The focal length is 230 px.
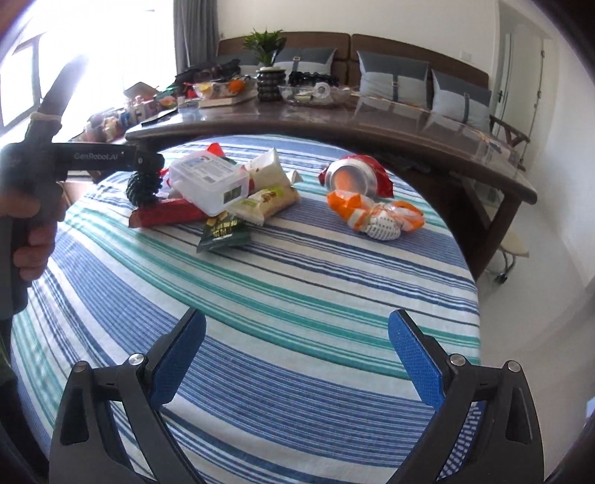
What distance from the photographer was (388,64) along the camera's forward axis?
4.195 feet

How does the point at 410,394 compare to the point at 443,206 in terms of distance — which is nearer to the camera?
the point at 410,394

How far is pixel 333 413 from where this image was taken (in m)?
0.119

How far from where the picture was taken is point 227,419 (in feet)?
0.373

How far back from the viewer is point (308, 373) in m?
0.141

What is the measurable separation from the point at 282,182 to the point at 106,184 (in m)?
0.400

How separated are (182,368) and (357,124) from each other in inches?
21.84

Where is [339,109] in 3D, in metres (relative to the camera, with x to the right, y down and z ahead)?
(0.136, -0.413, 0.599)

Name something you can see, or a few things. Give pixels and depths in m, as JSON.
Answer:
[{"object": "dark green packet", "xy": [223, 231], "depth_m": 0.226}]

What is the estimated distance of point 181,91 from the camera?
4.470ft

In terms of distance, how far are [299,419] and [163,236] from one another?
0.232 meters

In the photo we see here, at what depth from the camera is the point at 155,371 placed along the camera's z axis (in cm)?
6.1

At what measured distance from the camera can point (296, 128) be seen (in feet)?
1.529

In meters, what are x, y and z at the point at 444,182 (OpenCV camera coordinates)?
(0.574, -0.244, 0.723)

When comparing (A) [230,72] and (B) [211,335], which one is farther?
(A) [230,72]

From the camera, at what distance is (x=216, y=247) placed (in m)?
0.211

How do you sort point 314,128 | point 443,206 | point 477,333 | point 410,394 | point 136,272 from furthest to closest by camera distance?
point 443,206, point 314,128, point 136,272, point 477,333, point 410,394

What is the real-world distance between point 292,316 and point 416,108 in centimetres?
184.2
